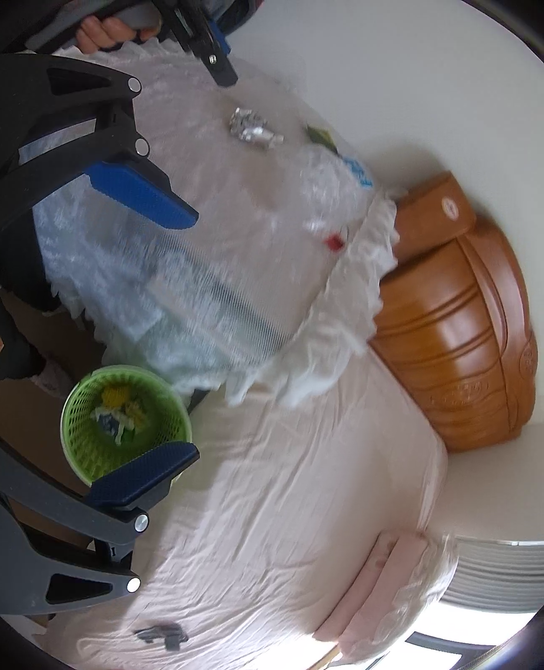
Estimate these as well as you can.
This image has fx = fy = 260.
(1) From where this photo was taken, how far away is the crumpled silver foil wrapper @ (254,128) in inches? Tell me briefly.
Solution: It's roughly 11.2 inches from the lens.
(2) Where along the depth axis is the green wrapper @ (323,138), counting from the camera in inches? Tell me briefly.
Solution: Around 15.4 inches.
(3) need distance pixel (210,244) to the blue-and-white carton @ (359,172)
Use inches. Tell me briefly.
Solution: Somewhere around 13.2 inches.
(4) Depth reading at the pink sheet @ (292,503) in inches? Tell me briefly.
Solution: Its depth is about 23.3 inches.
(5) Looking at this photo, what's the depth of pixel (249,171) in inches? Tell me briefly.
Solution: Around 11.9 inches.
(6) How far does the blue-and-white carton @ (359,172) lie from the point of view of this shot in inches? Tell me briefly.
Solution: Depth: 15.2 inches.
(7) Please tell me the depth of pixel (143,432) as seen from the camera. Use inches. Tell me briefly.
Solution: It's about 23.7 inches away.
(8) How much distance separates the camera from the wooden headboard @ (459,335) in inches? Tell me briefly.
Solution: Roughly 25.3 inches from the viewpoint.
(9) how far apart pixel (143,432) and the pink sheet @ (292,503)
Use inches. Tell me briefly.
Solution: Straight line: 17.6 inches.
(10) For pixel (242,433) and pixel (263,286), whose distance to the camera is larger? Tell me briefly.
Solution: Pixel (242,433) lies farther out.
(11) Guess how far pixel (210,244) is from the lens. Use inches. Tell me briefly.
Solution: Its depth is about 9.9 inches.
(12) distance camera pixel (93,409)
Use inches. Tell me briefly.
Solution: I'd say 21.3 inches.
